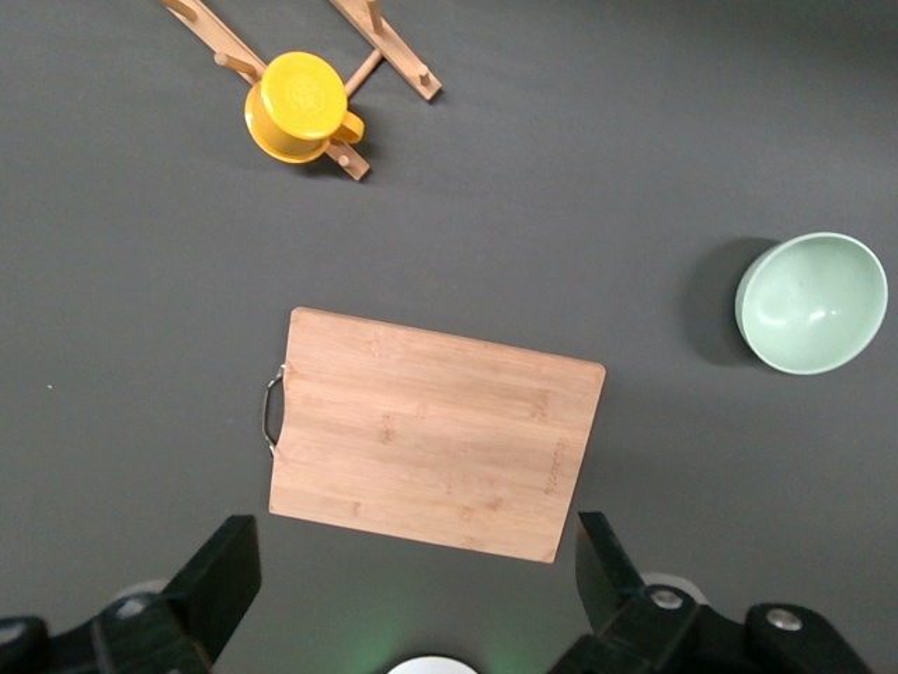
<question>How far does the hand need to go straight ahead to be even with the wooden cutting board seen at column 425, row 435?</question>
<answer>Looks like 41.6cm.</answer>
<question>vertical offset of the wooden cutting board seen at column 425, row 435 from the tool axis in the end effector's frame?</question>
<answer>Move the gripper 7.4cm down.</answer>
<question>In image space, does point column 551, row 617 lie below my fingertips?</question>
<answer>Yes.</answer>
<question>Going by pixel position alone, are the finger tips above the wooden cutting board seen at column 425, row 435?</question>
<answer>No.</answer>
